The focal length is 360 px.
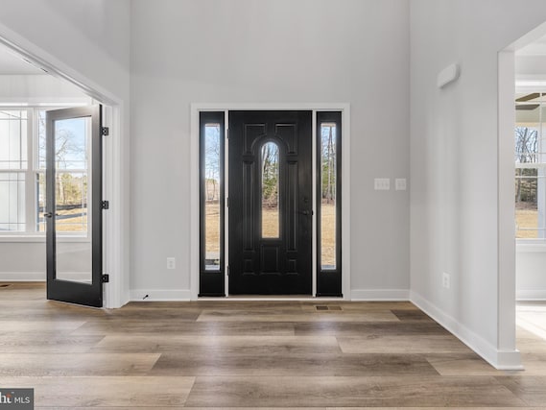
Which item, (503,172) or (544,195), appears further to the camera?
(544,195)

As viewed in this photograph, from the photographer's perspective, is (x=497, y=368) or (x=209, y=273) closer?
(x=497, y=368)

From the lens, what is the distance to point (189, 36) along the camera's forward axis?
3.91 m

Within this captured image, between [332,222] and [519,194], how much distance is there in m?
2.21

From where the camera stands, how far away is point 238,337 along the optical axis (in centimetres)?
287

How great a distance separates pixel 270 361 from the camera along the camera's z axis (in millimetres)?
2441

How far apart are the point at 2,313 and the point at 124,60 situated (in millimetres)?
2825

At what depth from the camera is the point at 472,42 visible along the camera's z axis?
8.70 feet

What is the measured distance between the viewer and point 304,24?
154 inches

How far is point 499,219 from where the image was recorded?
2.36 metres

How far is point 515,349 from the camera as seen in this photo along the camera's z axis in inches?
93.3

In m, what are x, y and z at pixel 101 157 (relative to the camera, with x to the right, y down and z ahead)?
(-1.76, -0.48, 3.65)

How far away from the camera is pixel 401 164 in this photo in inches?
154

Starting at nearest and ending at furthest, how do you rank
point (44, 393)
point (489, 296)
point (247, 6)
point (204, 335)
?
point (44, 393)
point (489, 296)
point (204, 335)
point (247, 6)

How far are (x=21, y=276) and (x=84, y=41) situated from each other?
3550 mm

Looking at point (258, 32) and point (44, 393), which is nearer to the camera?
point (44, 393)

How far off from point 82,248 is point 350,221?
114 inches

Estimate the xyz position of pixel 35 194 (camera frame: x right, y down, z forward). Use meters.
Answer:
(-3.35, -0.15, 5.03)

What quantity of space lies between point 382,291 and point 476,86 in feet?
7.44

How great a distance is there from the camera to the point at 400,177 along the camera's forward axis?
3916 mm

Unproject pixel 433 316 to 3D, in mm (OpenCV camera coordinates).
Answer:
(1502, 1043, 3334)

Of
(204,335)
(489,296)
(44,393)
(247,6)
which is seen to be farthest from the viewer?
(247,6)

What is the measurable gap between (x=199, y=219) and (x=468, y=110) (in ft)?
9.11
